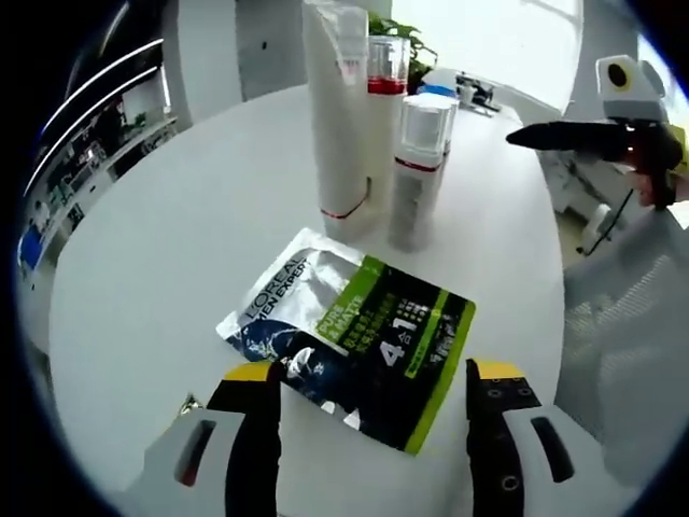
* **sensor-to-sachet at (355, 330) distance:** 0.147 meters.
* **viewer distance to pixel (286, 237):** 0.200 meters.
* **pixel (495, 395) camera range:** 0.070 meters.
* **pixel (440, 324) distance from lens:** 0.151 meters.
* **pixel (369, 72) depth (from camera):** 0.118 meters.
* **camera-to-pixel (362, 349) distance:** 0.139 meters.
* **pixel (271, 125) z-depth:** 0.424 meters.
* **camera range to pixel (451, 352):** 0.140 meters.
